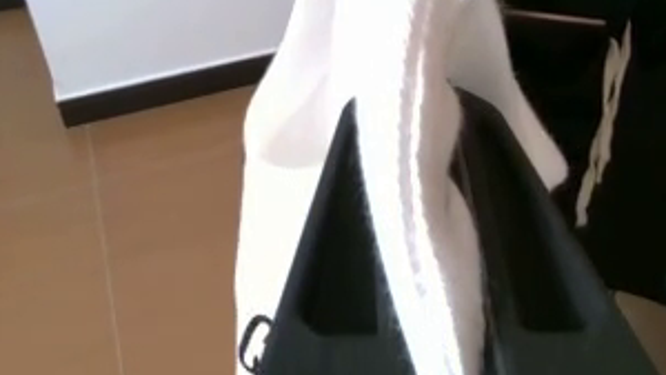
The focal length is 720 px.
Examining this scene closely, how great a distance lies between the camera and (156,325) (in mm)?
1511

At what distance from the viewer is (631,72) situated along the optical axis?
2.089ft

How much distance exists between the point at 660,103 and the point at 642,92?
0.066ft

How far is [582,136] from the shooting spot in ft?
2.175

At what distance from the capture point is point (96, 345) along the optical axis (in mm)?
1476

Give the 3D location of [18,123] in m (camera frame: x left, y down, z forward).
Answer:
(0.879, -0.183, 2.032)

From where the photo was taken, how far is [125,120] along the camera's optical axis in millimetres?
2023

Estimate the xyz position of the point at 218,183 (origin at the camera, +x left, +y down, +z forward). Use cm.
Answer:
(28.6, -1.4, 182.8)

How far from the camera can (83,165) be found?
1889mm

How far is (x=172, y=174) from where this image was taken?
1861 mm

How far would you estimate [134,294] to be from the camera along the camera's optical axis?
1.572 meters

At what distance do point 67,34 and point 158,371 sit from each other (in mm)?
996

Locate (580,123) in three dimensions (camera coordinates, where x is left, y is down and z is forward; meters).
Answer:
(-0.235, -0.061, 0.663)

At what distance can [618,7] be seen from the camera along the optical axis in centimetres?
56.8

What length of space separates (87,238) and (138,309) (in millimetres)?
264
